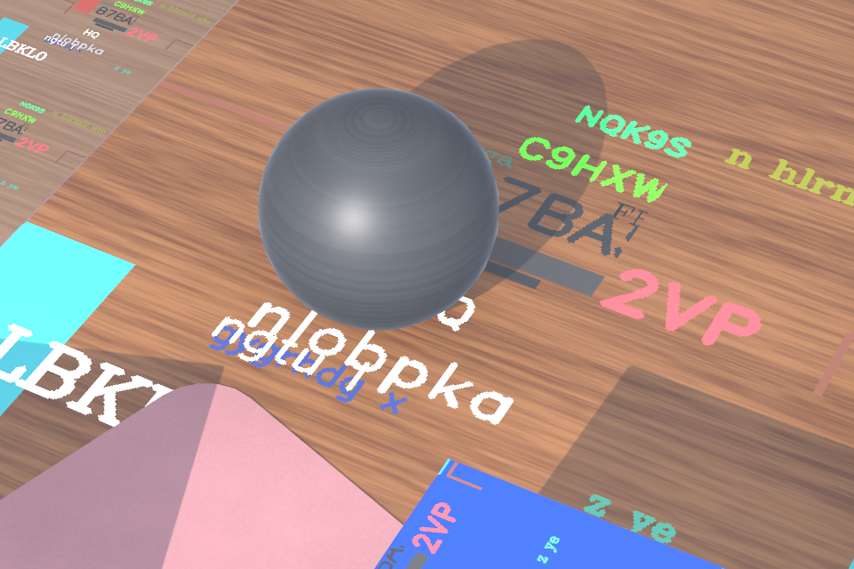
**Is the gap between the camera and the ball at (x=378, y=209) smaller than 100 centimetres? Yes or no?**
yes

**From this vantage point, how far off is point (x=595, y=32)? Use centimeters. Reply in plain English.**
About 63.7 centimetres from the camera.

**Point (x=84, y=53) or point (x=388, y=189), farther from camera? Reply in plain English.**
Point (x=84, y=53), by depth.

